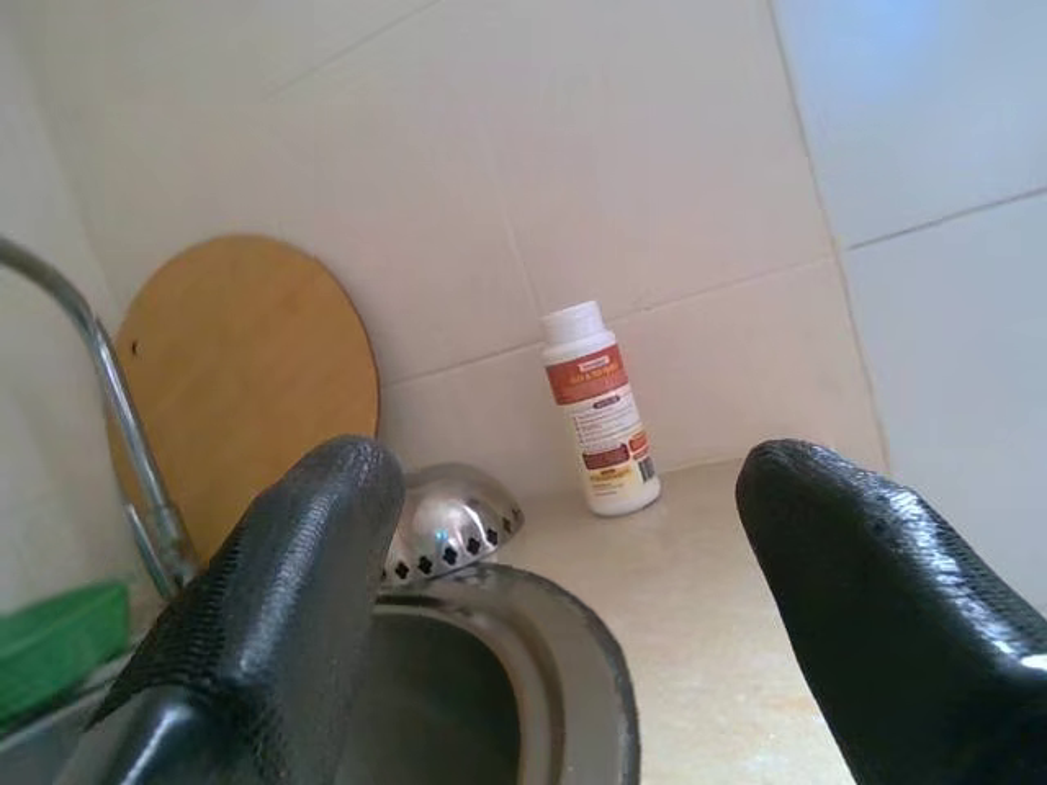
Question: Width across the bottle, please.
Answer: approximately 4.3 centimetres

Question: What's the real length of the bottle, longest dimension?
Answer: approximately 13.5 centimetres

